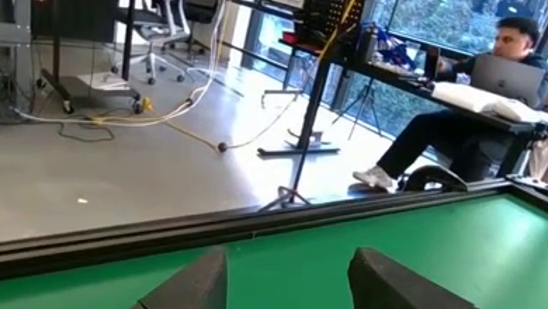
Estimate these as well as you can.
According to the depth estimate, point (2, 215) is 172 cm from the camera.
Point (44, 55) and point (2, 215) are 175 cm apart.
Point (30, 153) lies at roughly 224 cm from the camera.
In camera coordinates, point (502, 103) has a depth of 197 cm.
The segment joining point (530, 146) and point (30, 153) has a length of 236 cm.
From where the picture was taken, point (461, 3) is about 339 cm away.
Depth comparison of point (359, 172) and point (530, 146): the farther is point (359, 172).
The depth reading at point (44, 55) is 311 cm.
